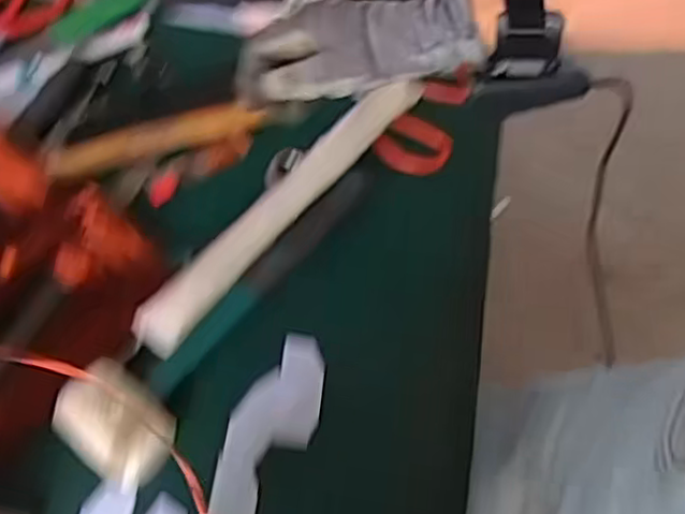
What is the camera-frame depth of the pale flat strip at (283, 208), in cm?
58.9
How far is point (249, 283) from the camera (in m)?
0.57
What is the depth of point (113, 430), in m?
0.47
